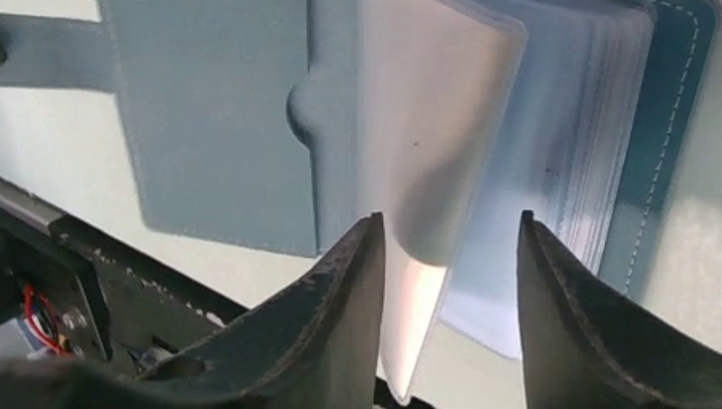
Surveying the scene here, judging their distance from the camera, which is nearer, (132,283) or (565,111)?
(565,111)

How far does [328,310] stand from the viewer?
0.10 meters

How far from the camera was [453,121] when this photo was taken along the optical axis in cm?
13.5

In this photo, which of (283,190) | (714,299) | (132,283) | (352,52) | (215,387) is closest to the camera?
(215,387)

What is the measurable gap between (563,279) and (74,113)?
29.0cm

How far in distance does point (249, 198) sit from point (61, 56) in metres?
0.07

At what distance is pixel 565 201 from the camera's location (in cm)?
14.9

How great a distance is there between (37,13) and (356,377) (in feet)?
0.90

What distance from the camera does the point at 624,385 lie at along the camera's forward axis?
63 mm

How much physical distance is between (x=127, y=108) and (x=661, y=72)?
0.15m

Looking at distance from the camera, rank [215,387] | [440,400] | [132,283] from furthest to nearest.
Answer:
[132,283]
[440,400]
[215,387]

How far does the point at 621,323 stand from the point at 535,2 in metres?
0.07

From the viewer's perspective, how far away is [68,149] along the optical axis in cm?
36.2

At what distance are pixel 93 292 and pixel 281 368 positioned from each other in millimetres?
357

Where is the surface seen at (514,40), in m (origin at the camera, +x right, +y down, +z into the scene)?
(0.028, -0.030, 0.122)

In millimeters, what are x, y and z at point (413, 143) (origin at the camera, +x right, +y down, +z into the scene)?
(11, -13, 146)

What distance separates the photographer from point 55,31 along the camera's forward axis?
0.668 feet

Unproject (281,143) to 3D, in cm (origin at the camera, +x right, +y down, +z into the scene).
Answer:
(-2.2, -1.8, 20.0)

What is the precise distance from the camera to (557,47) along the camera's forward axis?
5.07 inches

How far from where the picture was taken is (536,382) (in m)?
0.12

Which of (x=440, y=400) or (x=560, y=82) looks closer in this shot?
(x=560, y=82)

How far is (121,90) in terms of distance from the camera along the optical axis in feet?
0.67
